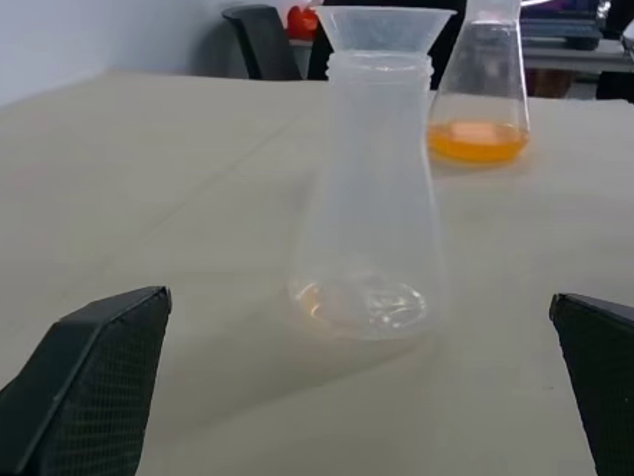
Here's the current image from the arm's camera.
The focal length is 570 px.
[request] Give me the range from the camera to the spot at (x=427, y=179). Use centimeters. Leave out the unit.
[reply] 25.6
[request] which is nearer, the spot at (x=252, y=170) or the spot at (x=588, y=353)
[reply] spot at (x=588, y=353)
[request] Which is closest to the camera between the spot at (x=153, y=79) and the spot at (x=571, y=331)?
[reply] spot at (x=571, y=331)
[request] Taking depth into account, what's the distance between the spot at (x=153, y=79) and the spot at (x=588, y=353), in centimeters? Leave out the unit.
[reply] 87.3
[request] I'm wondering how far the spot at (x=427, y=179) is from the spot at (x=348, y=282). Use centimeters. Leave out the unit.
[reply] 5.9
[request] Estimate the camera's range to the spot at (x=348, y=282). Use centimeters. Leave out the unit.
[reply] 26.5
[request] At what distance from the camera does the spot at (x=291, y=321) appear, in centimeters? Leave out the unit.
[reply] 28.1
